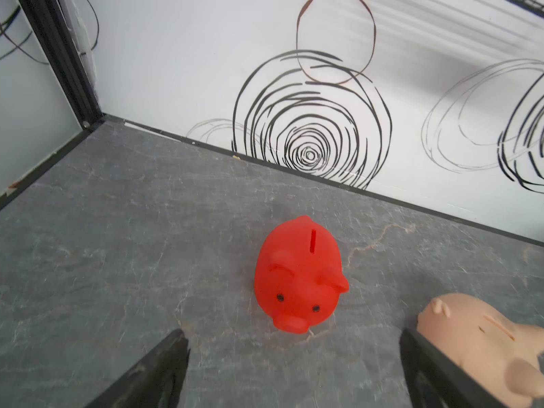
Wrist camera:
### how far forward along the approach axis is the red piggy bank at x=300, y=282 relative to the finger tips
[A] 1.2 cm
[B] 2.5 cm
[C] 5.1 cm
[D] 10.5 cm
D

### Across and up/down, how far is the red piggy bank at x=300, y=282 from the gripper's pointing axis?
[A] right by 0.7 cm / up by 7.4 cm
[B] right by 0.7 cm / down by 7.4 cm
B

